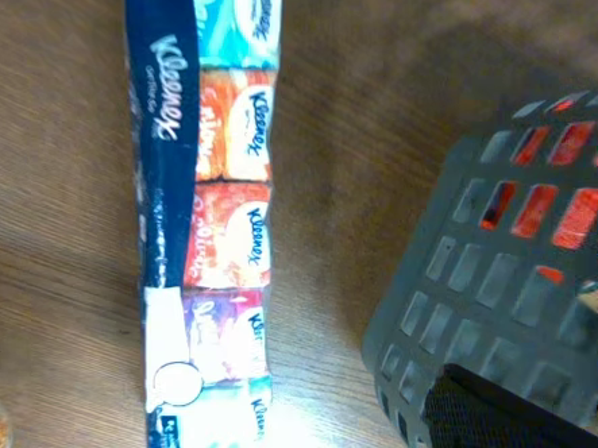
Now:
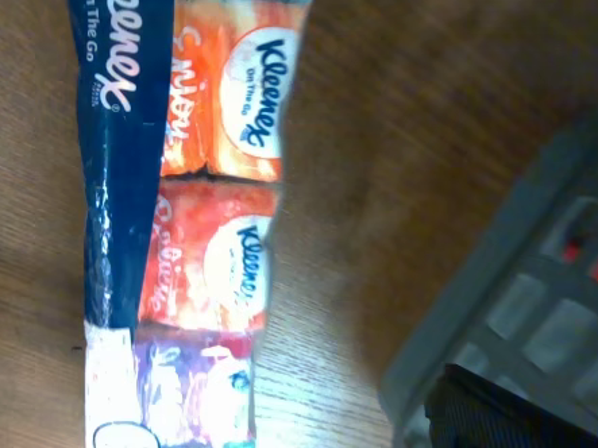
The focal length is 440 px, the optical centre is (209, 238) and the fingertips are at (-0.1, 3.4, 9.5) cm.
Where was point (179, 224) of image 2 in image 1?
[208, 212]
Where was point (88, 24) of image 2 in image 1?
[148, 90]
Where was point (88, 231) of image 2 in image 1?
[148, 219]
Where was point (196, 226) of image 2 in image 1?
[219, 211]
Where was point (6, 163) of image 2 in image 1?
[75, 192]
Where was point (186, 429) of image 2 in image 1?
[221, 366]
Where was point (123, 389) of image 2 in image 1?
[176, 334]
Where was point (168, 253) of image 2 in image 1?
[202, 232]
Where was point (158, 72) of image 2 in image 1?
[193, 114]
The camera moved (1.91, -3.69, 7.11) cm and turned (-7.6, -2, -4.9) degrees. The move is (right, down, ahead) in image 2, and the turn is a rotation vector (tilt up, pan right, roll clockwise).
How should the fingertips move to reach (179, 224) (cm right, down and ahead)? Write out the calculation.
Match in image 1: (208, 212)
Lens distortion: small
Corrected for the turn = (208, 212) rotated by (7.6, 2, 4.9) degrees = (228, 153)
Disparity in y = 153 − 224 = -71 px
Pixels from centre = 153 − 238 = -85 px
Depth = (focal length × move down − pixels from centre × move ahead) / disparity = (440 × (-3.69) − (-85) × 7.11) / (-71) = (-1623.6 − (-604.35)) / (-71) = -1019.25 / (-71) = 14.4 cm
Right of the camera = (x − centre x) × depth / focal length = (179 − 209) × 14.4 / 440 = -1.0 cm
Down from the camera = (y − centre y) × depth / focal length = (224 − 238) × 14.4 / 440 = -0.5 cm
Offset = (right, down, depth) − fingertips = (-1.0, -0.5, 14.4) − (-0.1, 3.4, 9.5) = (-0.9, -3.9, 4.9) cm
Between the fingers? no
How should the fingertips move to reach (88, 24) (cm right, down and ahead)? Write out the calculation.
Match in image 1: (148, 90)
Lens distortion: small
Corrected for the turn = (148, 90) rotated by (7.6, 2, 4.9) degrees = (177, 18)
Disparity in x = 177 − 88 = 89 px
Pixels from centre = 177 − 209 = -32 px
Depth = (focal length × move right − pixels from centre × move ahead) / disparity = (440 × 1.91 − (-32) × 7.11) / 89 = (840.4 − (-227.52)) / 89 = 1067.92 / 89 = 12.0 cm
Right of the camera = (x − centre x) × depth / focal length = (88 − 209) × 12.0 / 440 = -3.3 cm
Down from the camera = (y − centre y) × depth / focal length = (24 − 238) × 12.0 / 440 = -5.8 cm
Offset = (right, down, depth) − fingertips = (-3.3, -5.8, 12.0) − (-0.1, 3.4, 9.5) = (-3.2, -9.2, 2.5) cm
Between the fingers? no
